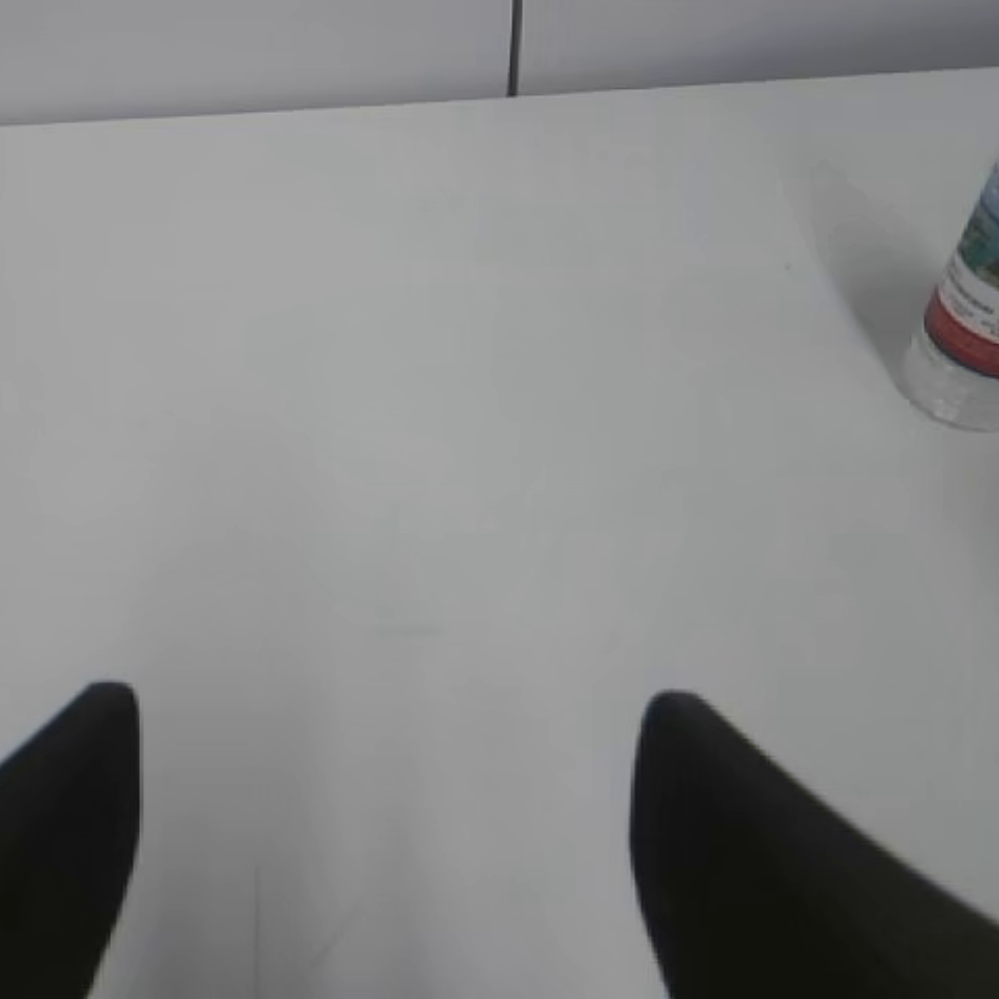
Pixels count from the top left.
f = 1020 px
lateral correction for the bottle at column 975, row 352: right
the label at column 985, row 311 left-right relation to gripper: right
forward distance from the fingertips along the approach axis to the label at column 985, row 311: 309mm
forward end effector travel left to the bottle at column 975, row 352: 316mm
